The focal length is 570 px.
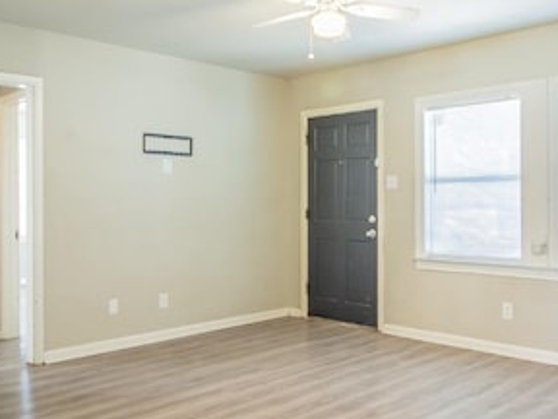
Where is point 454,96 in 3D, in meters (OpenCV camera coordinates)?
(1.49, -0.95, 4.70)

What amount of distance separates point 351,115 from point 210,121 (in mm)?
1361

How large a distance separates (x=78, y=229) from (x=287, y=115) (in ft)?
8.25

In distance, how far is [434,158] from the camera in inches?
194

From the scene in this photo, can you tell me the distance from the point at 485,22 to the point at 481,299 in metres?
2.16

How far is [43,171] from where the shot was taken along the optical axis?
461 centimetres

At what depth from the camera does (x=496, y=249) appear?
445 cm

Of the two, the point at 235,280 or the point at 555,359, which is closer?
the point at 555,359

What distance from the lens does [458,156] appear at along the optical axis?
475cm

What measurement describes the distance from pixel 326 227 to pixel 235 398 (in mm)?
2580

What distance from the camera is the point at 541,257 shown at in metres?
4.13

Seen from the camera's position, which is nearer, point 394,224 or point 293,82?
point 394,224

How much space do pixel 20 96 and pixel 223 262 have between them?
2.31 m

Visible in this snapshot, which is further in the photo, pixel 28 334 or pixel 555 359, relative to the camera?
pixel 28 334

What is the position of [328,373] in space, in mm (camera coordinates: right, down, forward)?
(370, 1175, 4051)

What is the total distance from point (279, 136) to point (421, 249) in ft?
6.81

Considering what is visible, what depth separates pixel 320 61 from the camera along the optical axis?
17.7 feet

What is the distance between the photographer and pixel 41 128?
460cm

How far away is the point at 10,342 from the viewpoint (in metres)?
5.35

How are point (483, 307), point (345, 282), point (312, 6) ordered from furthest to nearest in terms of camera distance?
point (345, 282) → point (483, 307) → point (312, 6)

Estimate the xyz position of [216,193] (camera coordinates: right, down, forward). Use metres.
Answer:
(-0.58, -0.15, 5.65)

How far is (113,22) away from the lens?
4.36 metres

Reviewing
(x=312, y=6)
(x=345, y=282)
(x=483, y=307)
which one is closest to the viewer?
(x=312, y=6)
